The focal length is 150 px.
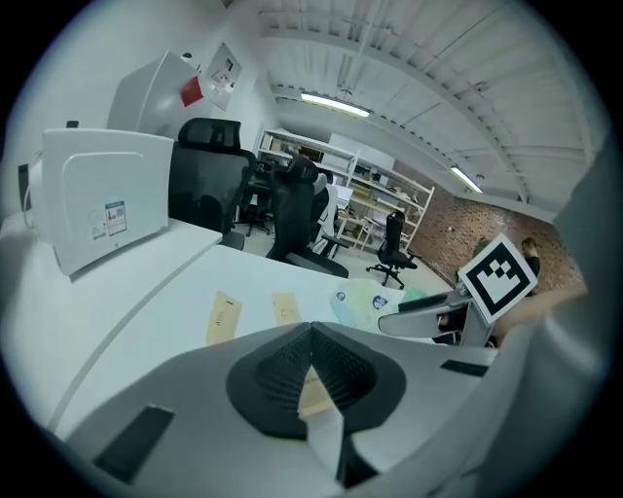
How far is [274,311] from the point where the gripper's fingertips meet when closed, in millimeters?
220

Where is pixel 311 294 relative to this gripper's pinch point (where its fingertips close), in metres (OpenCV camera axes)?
(-0.013, 0.069, 0.273)

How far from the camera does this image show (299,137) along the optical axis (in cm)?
325.7

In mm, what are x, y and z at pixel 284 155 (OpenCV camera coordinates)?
(-743, -2472, 3431)

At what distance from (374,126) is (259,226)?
177.17 inches

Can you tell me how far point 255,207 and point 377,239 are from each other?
11.858ft

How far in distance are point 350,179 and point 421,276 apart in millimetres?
3711

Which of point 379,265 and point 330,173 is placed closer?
point 330,173

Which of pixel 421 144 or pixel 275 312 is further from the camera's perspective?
pixel 421 144

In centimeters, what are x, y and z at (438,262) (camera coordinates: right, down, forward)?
(529.3, 56.2, 505.8)

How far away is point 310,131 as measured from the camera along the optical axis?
4.481m

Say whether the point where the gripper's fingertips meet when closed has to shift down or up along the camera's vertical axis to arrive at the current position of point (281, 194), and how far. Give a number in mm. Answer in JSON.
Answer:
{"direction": "up", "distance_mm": 442}

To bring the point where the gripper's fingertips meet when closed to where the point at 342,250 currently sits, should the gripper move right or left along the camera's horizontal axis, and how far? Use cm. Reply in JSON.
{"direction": "right", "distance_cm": 76.6}

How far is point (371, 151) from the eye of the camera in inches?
206.56

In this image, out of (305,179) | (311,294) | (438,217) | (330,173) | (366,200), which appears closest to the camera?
(311,294)

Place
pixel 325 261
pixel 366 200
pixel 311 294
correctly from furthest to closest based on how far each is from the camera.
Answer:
pixel 366 200, pixel 325 261, pixel 311 294

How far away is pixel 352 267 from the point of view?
317.8 centimetres

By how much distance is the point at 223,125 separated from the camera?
0.640 metres

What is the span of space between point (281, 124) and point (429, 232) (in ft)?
25.571

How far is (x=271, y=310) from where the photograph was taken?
0.960 feet

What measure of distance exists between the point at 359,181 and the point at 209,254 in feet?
13.585

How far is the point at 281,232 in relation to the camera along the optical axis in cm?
107.4

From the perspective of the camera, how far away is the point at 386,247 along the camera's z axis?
271.1 centimetres

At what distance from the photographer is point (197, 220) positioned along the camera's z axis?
0.737 metres

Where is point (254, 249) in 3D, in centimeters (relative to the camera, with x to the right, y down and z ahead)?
(-108.3, 1.2, 260.5)

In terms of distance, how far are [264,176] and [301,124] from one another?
3.078 meters
